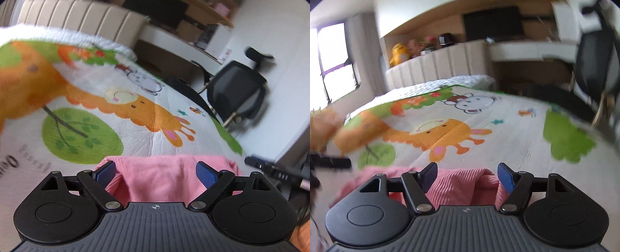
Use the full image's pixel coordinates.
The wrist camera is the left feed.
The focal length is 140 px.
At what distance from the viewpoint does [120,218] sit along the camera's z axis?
0.051 m

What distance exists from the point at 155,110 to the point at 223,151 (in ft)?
0.812

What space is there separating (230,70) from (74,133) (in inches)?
49.06

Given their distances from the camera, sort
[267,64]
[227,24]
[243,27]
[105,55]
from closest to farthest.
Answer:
[105,55] < [267,64] < [243,27] < [227,24]

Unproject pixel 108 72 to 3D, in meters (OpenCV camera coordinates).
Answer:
(-0.174, -0.204, 0.492)

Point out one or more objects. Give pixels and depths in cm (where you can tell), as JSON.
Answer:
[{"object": "desk", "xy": [174, 40], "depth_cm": 124.2}, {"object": "cartoon quilt", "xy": [135, 124], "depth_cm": 33.3}, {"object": "pink ribbed garment", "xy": [159, 178]}, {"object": "black office chair", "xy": [238, 93], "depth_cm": 89.8}]

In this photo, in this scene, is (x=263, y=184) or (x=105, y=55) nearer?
(x=263, y=184)

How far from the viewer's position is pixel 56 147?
188 mm

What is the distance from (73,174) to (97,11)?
142.3 cm

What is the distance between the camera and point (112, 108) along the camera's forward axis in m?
0.340

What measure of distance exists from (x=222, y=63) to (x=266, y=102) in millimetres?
802

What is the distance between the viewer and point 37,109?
0.203 meters

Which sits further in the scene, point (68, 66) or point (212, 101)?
point (212, 101)

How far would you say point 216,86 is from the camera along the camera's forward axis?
1154 millimetres

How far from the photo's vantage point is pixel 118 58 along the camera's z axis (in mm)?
642

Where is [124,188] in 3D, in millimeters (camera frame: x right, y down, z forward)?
(-43, 84, 186)

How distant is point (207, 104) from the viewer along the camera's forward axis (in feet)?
3.897

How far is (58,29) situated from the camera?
2.840ft
